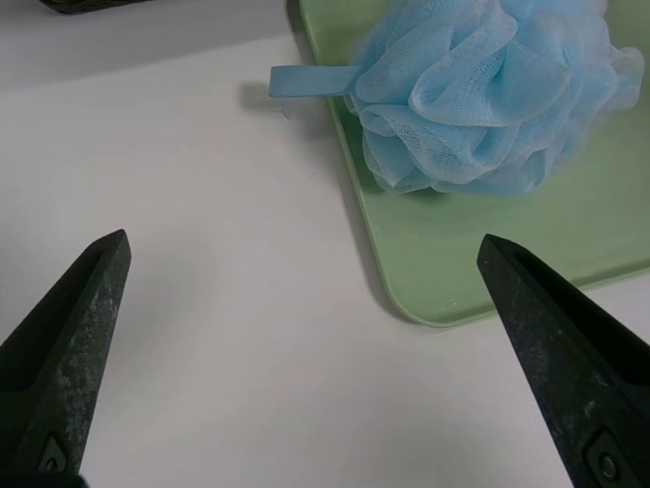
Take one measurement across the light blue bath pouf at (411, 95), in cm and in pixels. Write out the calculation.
True size ≈ 19.8 cm
Opposite edges: (270, 95), (640, 95)
Apparent size = 640 - 270 = 370 px
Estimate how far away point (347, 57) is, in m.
0.33
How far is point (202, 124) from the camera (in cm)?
31.9
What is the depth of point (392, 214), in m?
0.31
